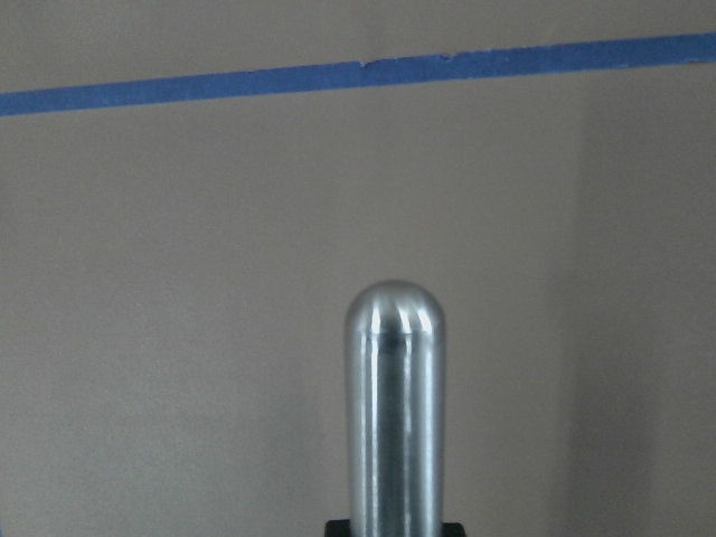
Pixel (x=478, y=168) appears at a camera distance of 20.5 cm.
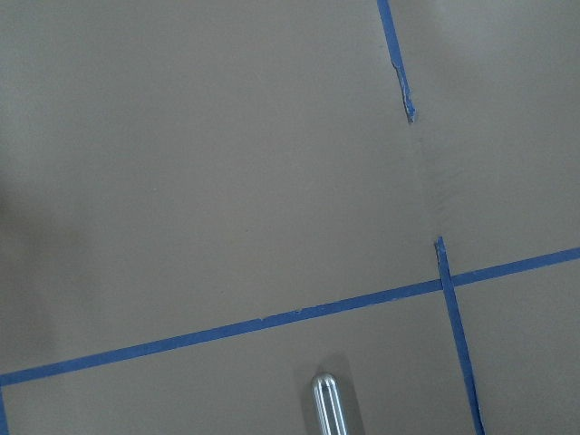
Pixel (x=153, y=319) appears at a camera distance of 36.5 cm.
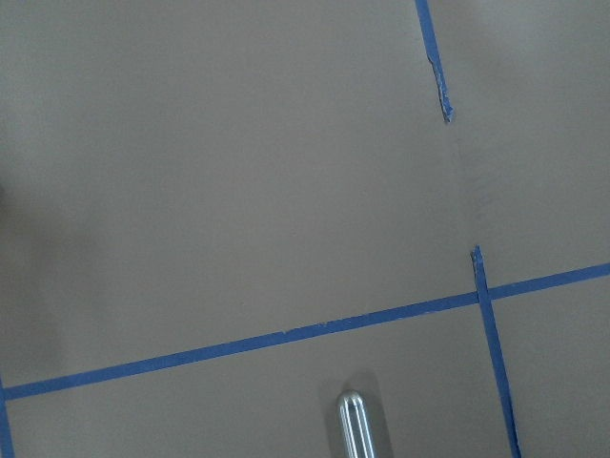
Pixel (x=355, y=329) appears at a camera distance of 36.2 cm.
